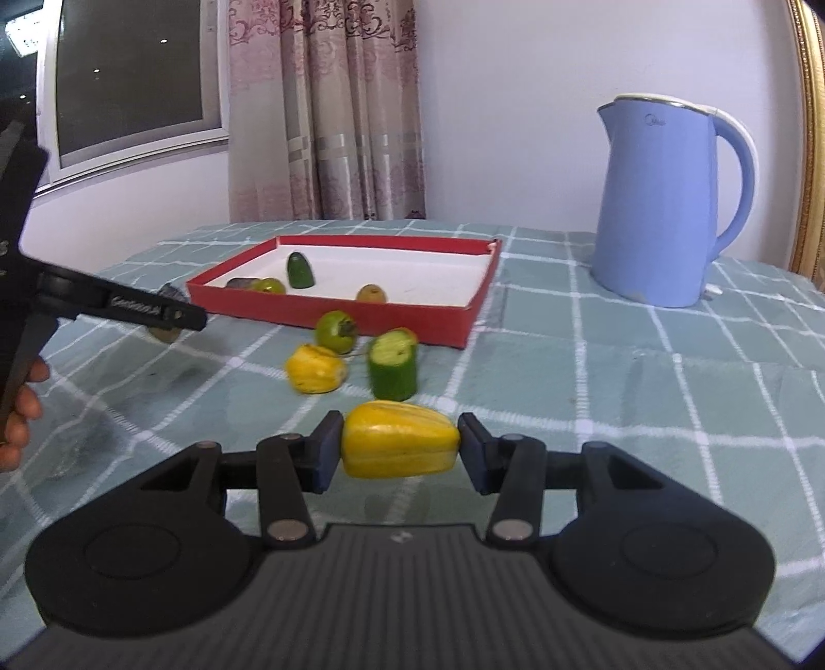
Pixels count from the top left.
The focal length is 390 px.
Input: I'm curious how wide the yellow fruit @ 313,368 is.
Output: roughly 3.9 cm
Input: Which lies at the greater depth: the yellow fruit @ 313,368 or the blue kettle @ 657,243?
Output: the blue kettle
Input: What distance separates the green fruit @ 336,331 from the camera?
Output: roughly 29.1 cm
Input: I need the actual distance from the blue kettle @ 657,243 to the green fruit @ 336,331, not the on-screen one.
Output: roughly 33.9 cm
